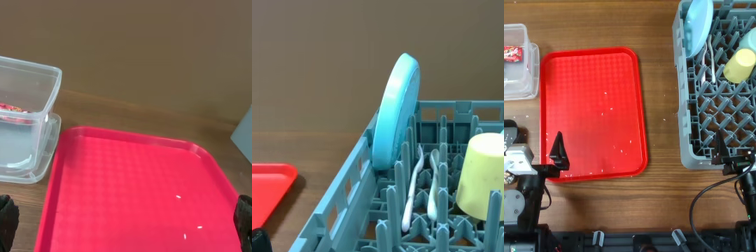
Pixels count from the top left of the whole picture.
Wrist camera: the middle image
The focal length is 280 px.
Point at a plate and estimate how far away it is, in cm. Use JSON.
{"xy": [394, 115], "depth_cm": 34.7}
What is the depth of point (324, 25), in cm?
56.3
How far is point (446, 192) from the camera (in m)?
0.276
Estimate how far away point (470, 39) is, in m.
0.543
